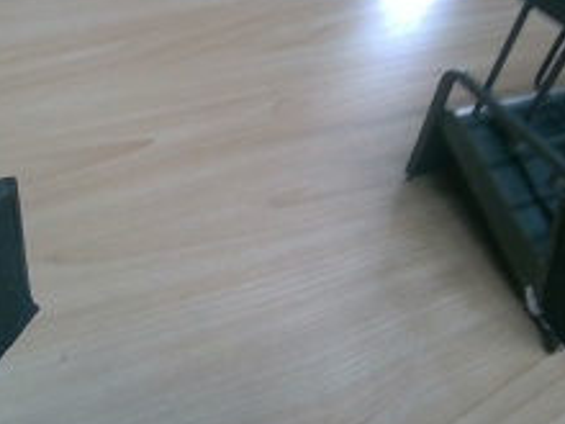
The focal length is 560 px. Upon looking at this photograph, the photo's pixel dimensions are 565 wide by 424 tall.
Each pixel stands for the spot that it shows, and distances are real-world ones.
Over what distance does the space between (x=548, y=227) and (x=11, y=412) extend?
0.636 feet

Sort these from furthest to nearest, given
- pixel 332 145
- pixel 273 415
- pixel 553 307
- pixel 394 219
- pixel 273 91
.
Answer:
pixel 273 91 > pixel 332 145 > pixel 394 219 > pixel 273 415 > pixel 553 307

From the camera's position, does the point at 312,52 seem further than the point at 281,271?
Yes

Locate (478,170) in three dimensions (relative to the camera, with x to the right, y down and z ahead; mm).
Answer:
(74, -16, 220)

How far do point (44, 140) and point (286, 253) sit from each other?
0.394 ft

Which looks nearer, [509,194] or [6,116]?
[509,194]

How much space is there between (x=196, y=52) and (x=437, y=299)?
18.4 cm

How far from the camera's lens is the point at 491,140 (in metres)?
0.226

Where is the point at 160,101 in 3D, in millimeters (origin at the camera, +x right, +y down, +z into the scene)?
(-61, -55, 272)

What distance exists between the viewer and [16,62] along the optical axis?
0.906 ft

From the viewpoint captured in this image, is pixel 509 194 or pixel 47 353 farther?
pixel 509 194

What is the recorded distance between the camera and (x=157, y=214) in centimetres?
22.2

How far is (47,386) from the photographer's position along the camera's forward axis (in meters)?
0.170

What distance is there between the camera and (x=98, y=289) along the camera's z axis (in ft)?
0.641

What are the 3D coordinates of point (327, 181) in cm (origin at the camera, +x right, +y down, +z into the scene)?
(1.9, -1.4, 25.0)

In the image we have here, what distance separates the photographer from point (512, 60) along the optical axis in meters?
0.343

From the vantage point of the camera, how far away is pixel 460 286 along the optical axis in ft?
0.727

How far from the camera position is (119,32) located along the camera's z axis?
0.308 metres

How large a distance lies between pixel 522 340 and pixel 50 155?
201mm

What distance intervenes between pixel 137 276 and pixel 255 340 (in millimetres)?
49

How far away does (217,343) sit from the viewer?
18.9 centimetres

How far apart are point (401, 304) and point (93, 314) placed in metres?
0.111

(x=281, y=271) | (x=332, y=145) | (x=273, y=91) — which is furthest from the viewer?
(x=273, y=91)
